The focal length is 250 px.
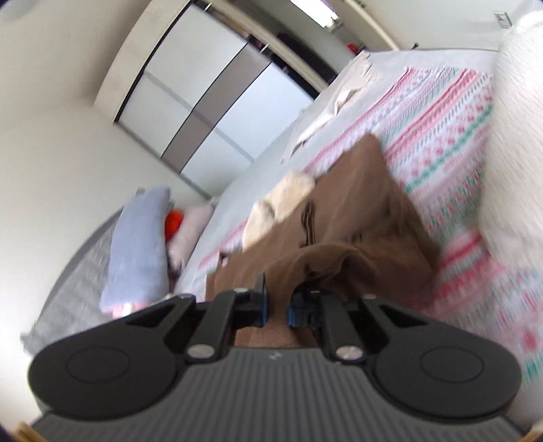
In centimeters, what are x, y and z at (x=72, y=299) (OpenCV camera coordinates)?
(-125.2, 49.2, 113.2)

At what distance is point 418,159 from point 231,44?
217.3 centimetres

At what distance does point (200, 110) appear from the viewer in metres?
2.217

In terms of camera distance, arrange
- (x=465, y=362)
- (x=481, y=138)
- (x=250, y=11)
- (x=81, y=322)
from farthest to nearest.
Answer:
1. (x=250, y=11)
2. (x=81, y=322)
3. (x=481, y=138)
4. (x=465, y=362)

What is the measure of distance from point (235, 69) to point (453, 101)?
6.901ft

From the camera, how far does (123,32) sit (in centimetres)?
178.3

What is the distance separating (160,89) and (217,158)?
0.968m

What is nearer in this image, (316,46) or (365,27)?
(365,27)

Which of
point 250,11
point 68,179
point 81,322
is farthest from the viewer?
point 250,11

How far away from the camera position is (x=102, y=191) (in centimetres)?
179.8

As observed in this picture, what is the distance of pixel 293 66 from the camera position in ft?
6.398

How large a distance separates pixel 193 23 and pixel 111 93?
1.204 m

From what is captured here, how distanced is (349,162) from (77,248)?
71.97 inches

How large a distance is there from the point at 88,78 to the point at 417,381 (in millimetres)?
3310

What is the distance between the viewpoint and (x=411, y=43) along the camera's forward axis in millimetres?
1367

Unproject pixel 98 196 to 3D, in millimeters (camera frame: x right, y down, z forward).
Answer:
(-1477, -195, 1743)

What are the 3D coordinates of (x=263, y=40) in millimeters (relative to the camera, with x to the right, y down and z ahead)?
(-97, -1580, 1809)

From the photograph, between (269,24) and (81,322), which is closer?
(81,322)

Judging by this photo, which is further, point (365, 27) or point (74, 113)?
point (74, 113)

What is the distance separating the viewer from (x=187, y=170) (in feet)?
8.621

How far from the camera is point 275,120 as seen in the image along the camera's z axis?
7.279 feet

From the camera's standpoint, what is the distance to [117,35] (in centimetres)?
175.7

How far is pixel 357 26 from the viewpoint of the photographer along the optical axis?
69.69 inches
